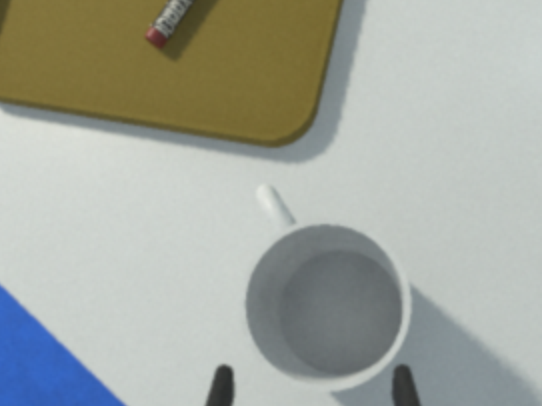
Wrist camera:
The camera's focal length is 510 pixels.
> How much do I need to move up or down, in my own frame, to center the gripper on the marker, in cm? Tell me briefly.
Approximately 11.6 cm up.
> The mug sideways from the fingers: how far, in cm? Tell me briefly.
0.5 cm right.
> Quick one: is the marker leftward of the tool tip? Reply YES or NO.
YES.
